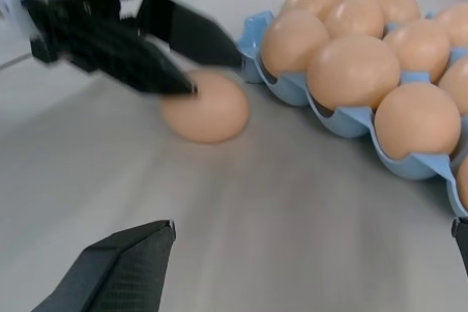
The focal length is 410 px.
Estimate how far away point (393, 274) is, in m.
0.180
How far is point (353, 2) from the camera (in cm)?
27.5
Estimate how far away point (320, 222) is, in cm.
20.3
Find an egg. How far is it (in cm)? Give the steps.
Location: (355, 69)
Edges: (306, 73), (398, 71)
Span in pixels = sqrt((398 - 306)^2 + (73 - 71)^2) = 92 px
Real span: about 5.0 cm
Depth = focal length * real span / span in pixels = 410 * 5.0 / 92 = 22.3 cm
